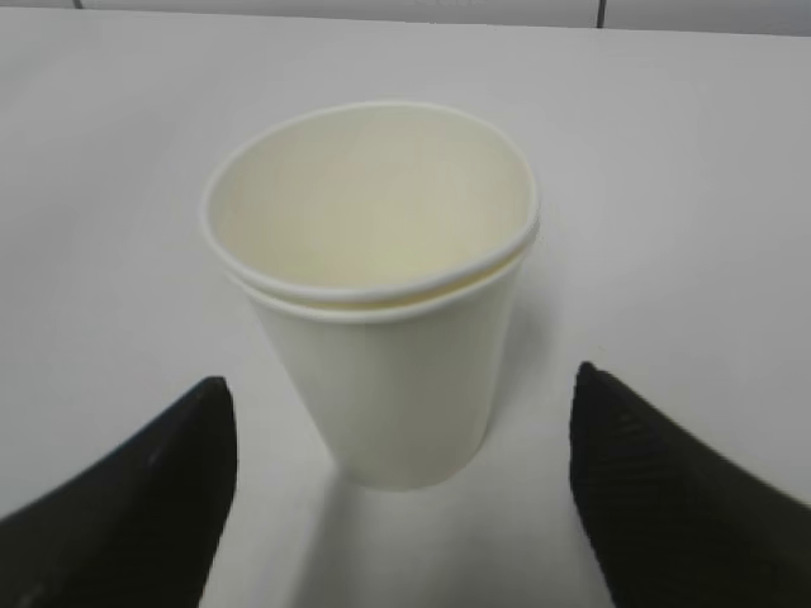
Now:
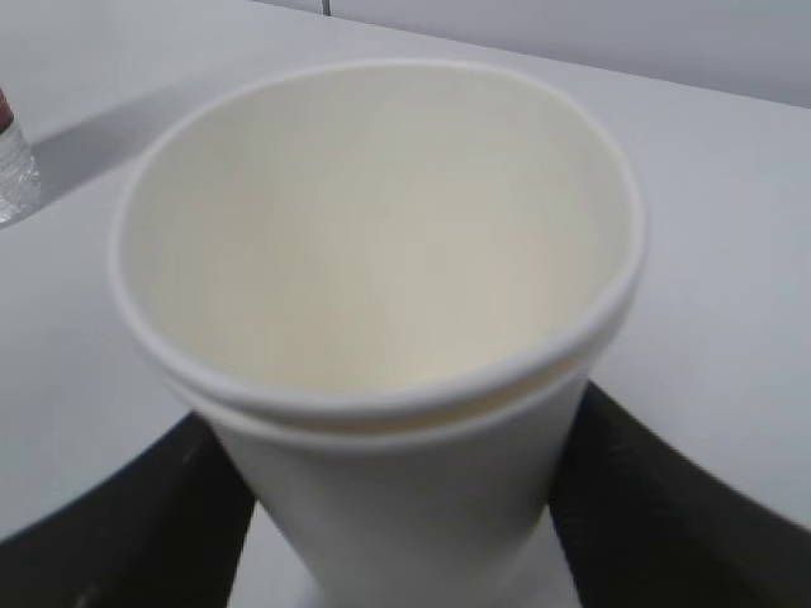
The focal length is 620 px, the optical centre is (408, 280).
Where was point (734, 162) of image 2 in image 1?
[452, 79]
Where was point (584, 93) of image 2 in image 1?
[331, 42]
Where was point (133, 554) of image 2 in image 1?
on the gripper
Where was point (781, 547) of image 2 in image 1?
on the gripper
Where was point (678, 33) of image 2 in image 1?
out of view
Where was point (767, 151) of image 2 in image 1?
[476, 65]
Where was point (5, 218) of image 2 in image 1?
out of view
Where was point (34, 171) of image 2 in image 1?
out of view
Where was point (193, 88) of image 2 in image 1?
out of view
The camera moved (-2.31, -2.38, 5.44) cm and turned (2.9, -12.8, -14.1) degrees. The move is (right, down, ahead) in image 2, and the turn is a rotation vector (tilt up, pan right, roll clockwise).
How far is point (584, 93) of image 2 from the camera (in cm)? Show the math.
Match in image 1: (331, 42)
Lens distortion: small
Without the rotation = (331, 42) rotated by (-2.9, 12.8, 14.1) degrees = (525, 81)
Shift in x = 525 - 584 = -59 px
Pixels from centre = 525 - 408 = 117 px
Depth = (focal length * move right - pixels from centre * move ahead) / shift = (620 * (-2.31) - 117 * 5.44) / (-59) = (-1432.2 - 636.48) / (-59) = -2068.68 / (-59) = 35.1 cm
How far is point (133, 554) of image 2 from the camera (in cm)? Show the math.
Match in image 1: it moves with the camera, so can't triangulate
Depth ~ 6.7 cm
